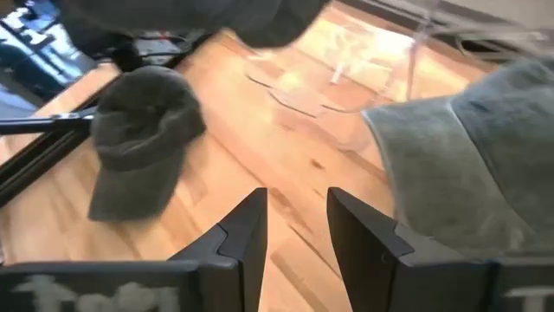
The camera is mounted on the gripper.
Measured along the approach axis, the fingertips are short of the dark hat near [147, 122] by 348 millimeters.
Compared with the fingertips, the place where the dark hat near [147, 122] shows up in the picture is higher.
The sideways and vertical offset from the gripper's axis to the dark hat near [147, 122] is 218 millimeters to the left and 53 millimeters down.
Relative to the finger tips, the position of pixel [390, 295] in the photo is lower.
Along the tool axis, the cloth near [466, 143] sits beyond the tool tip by 107 millimeters.
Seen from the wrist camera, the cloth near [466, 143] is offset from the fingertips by 134 millimeters to the right.
